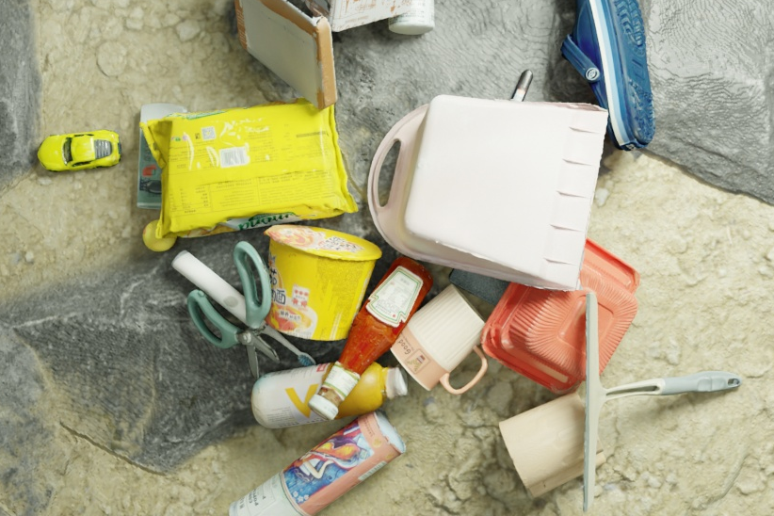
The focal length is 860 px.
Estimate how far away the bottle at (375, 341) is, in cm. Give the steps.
Edges: (419, 264), (316, 412)
Actual size ≈ 21.1 cm
Size in the image = sqrt((419 - 316)^2 + (412 - 264)^2) = 180 px
Distance = focal length * actual size / size in the image = 860 * 21.1 / 180 = 100.8 cm
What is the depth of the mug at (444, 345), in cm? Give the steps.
Edges: (409, 376), (482, 314)
Actual size ≈ 11.6 cm
Size in the image = sqrt((482 - 409)^2 + (376 - 314)^2) = 96 px
Distance = focal length * actual size / size in the image = 860 * 11.6 / 96 = 103.9 cm
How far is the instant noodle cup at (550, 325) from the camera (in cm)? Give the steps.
Edges: (603, 248), (525, 377)
Actual size ≈ 18.0 cm
Size in the image = sqrt((603 - 525)^2 + (377 - 248)^2) = 151 px
Distance = focal length * actual size / size in the image = 860 * 18.0 / 151 = 102.5 cm
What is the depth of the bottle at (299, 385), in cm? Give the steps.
Edges: (251, 405), (405, 378)
Actual size ≈ 19.0 cm
Size in the image = sqrt((405 - 251)^2 + (405 - 378)^2) = 156 px
Distance = focal length * actual size / size in the image = 860 * 19.0 / 156 = 104.7 cm
